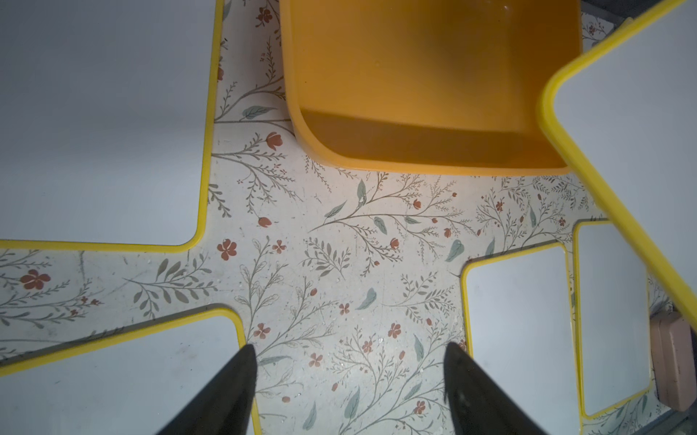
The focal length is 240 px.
How far should you strafe to line up with the whiteboard @ 516,299? Report lengths in millimetres. Reply in plain English.
Answer:
About 240 millimeters right, I think.
Is the floral table cover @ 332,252 on the left or right of the gripper as seen in the photo? Reply in plain English.
Answer:
I'm going with left.
how far do I still have to push forward to be even with the floral table cover
Report lengths in millimetres. Reply in plain English.
Answer:
Estimated 151 millimeters.
